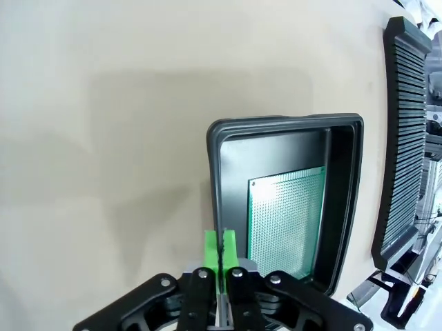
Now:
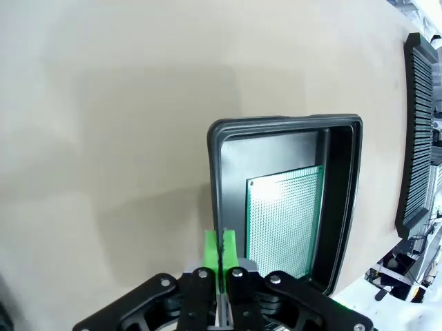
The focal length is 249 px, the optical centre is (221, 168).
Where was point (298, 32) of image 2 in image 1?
[176, 49]
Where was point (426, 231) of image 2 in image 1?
[426, 230]
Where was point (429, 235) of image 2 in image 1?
[429, 234]
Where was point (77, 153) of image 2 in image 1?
out of view
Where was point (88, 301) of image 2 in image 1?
out of view
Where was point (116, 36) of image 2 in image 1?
out of view
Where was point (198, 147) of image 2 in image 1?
[48, 228]
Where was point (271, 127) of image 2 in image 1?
on the gripper
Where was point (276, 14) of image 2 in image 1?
[137, 32]
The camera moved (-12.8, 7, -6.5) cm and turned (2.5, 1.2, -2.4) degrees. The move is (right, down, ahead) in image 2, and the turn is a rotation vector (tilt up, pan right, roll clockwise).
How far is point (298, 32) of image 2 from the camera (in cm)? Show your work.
Match in image 1: (176, 49)
Lens distortion: too large to triangulate
Estimated depth ≈ 25.5 cm
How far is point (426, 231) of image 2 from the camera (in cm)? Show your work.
Match in image 1: (426, 230)
Lens distortion: too large to triangulate
Estimated depth ≈ 122.2 cm
